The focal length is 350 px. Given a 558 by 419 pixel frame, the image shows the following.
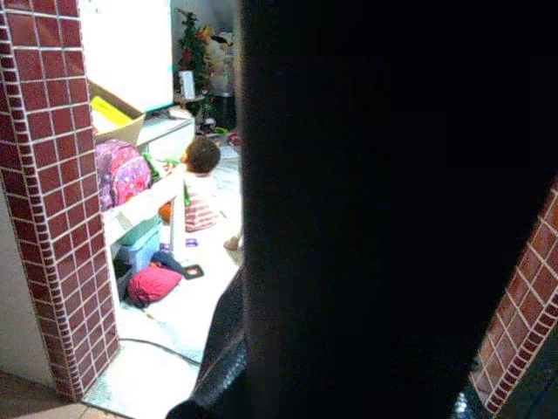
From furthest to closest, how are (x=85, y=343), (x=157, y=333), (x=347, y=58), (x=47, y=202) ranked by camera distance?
1. (x=157, y=333)
2. (x=85, y=343)
3. (x=47, y=202)
4. (x=347, y=58)

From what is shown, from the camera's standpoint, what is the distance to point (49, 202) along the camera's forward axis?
0.651 m

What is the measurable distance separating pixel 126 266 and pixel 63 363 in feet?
1.319

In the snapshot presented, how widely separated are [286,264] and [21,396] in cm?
110.1

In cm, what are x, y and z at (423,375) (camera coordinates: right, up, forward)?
(2.8, -3.2, 6.7)

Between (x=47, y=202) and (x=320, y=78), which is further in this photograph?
(x=47, y=202)

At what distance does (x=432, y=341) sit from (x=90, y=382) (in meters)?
1.043

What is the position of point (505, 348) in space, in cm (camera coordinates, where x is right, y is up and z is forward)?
(38.4, -24.1, 59.4)

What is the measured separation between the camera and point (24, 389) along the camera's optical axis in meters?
0.868

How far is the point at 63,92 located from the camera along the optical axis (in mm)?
634

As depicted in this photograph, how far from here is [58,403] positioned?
0.846m

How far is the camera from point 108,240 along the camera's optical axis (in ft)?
3.017

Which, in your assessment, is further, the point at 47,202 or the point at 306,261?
the point at 47,202

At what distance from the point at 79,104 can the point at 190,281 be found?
2.502 feet

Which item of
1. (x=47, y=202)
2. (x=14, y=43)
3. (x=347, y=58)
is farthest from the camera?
(x=47, y=202)

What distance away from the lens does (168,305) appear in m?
1.162

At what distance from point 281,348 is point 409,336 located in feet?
0.080

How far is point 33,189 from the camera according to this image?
61.7 centimetres

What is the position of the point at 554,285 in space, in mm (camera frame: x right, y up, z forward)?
(404, -116, 514)

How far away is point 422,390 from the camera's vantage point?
68 millimetres

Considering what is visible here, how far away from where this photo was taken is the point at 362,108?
2.06 inches

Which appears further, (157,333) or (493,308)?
(157,333)
